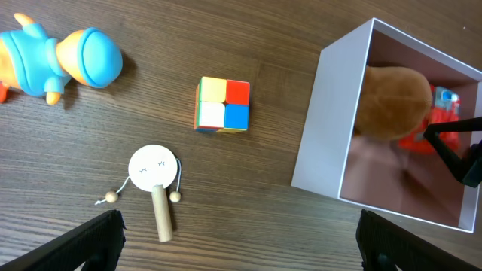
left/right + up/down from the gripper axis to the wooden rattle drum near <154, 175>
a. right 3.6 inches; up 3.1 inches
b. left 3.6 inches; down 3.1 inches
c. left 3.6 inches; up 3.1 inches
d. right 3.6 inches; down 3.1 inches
b.
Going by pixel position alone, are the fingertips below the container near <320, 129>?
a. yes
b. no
a.
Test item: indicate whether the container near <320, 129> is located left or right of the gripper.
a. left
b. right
b.
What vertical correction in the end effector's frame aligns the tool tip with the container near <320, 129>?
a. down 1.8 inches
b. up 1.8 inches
a.
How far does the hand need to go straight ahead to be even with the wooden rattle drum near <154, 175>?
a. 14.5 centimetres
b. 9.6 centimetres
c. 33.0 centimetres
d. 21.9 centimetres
a.
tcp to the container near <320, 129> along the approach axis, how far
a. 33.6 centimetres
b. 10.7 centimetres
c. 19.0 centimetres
c.
